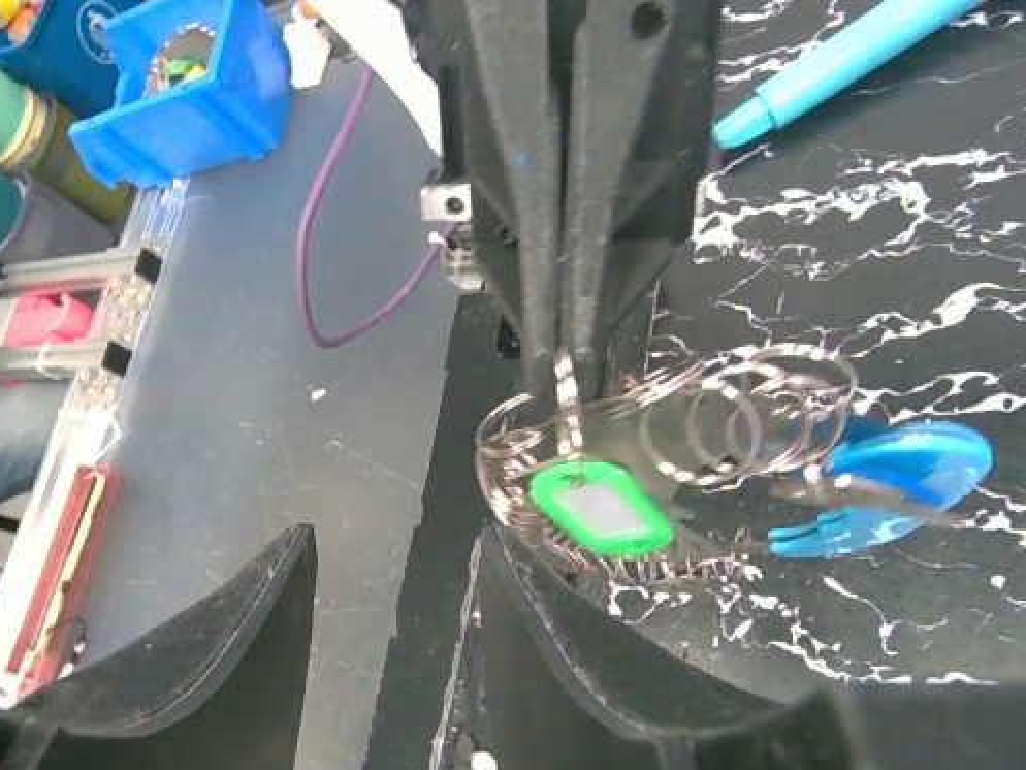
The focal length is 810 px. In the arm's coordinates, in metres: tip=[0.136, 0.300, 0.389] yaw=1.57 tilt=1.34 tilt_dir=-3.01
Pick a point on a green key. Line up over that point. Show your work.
Green key: pixel (591, 496)
Going straight down, the gripper lands at: (726, 725)
Offset right in the picture ~ 0.029 m (measured in the arm's xy plane; from this camera angle, the point appears left of the landing spot)
Offset up in the picture ~ 0.014 m
Picture right, in the arm's axes = (cos(yaw), sin(yaw)) = (cos(1.57), sin(1.57)) = (0.001, 1.000)
Picture up, in the arm's axes = (-sin(yaw), cos(yaw)) = (-1.000, 0.001)
Move = offset right * picture right + offset up * picture up = 0.029 * (0.001, 1.000) + 0.014 * (-1.000, 0.001) = (-0.014, 0.029) m
Target = tip + move = (0.136, 0.300) + (-0.014, 0.029) = (0.122, 0.329) m
Length of the move = sqrt((-0.014)**2 + 0.029**2) = 0.032 m
Lined up before moving (within 0.02 m)? 0.032 >= 0.02, so no
